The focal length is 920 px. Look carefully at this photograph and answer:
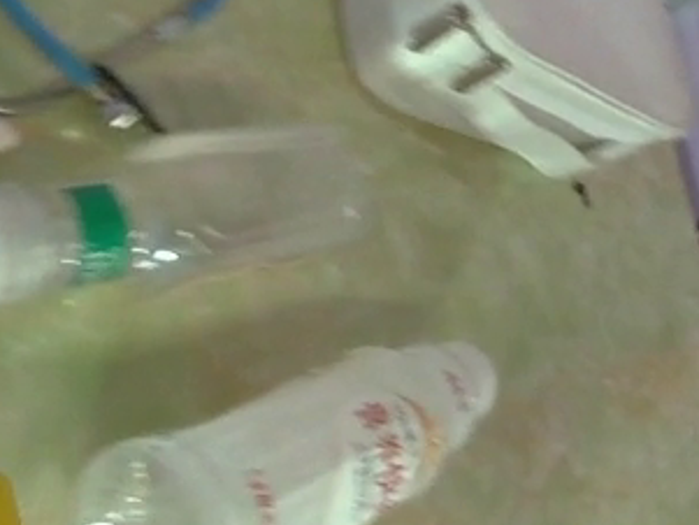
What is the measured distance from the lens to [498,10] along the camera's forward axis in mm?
471

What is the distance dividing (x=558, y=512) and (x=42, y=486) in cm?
31.0

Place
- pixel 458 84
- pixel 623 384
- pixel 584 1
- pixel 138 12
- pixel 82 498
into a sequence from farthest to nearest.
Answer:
pixel 623 384
pixel 584 1
pixel 458 84
pixel 138 12
pixel 82 498

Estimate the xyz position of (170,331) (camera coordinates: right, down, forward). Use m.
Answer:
(-0.073, 0.028, 0.393)

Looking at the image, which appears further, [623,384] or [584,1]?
[623,384]

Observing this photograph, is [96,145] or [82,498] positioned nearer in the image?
[82,498]

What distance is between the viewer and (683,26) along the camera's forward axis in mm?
875

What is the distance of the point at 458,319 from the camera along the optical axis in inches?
20.68

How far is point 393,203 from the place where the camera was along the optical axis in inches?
20.27

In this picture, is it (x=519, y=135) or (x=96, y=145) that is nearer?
(x=96, y=145)

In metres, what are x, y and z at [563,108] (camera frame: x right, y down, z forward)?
(0.128, -0.092, 0.531)

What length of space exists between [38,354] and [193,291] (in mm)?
75

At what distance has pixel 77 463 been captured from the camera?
351 millimetres

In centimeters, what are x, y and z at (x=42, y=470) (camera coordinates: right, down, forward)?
(-10.7, 7.3, 34.2)

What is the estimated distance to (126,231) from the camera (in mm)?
334

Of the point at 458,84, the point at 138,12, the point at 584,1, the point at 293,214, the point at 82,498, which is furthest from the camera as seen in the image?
the point at 584,1

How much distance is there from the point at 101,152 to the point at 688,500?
47.9 centimetres

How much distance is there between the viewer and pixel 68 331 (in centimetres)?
36.2

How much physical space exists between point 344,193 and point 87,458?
15.2 cm

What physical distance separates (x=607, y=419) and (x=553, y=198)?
155mm

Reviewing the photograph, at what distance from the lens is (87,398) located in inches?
14.20

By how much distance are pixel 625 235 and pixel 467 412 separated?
33.0 centimetres

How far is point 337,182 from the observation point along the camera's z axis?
0.41 m
